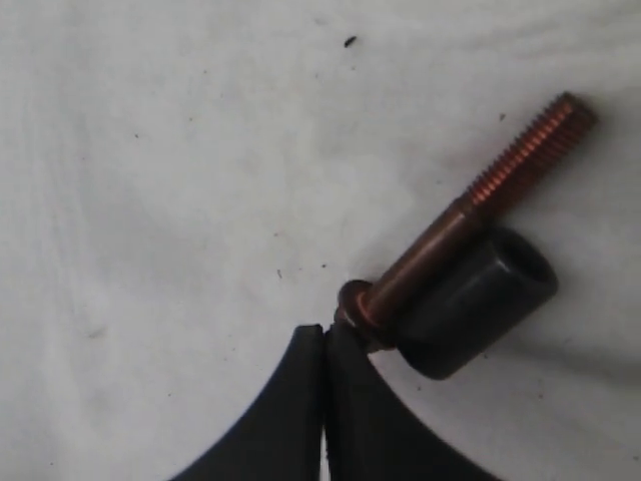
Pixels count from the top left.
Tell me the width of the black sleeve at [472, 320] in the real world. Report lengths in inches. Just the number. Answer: 0.7
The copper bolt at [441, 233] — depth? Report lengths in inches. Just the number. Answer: 4.2
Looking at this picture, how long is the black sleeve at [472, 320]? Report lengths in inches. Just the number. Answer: 1.5
